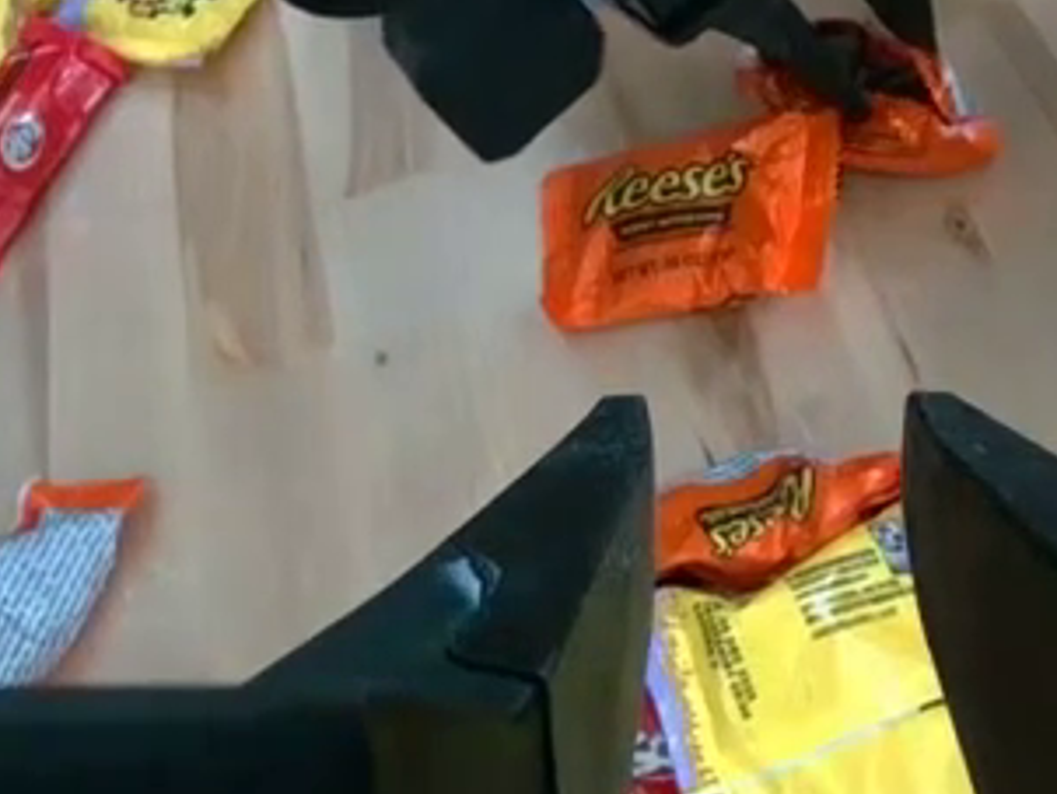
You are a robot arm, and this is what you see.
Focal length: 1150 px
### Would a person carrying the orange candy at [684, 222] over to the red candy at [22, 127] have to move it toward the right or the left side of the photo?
Left.

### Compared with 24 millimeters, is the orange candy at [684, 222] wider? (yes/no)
Yes.

